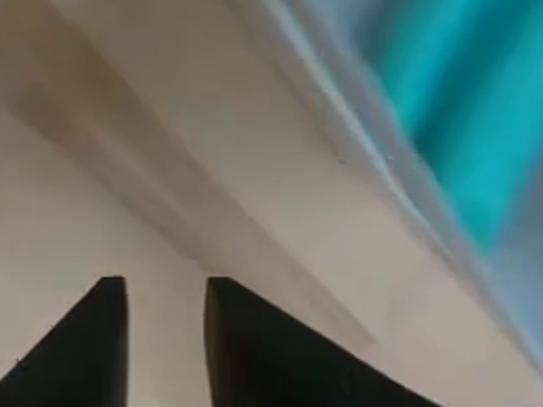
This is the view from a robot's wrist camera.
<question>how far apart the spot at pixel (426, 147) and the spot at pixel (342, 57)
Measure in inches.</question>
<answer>1.2 inches.</answer>
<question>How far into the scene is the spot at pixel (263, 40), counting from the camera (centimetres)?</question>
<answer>16.3 centimetres.</answer>
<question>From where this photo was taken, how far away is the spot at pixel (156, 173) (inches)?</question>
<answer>6.6 inches.</answer>
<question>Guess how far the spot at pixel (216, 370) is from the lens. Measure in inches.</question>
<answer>3.9 inches.</answer>
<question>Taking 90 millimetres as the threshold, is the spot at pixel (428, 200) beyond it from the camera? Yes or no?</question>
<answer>Yes.</answer>
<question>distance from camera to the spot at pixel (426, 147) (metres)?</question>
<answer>0.157 metres.</answer>
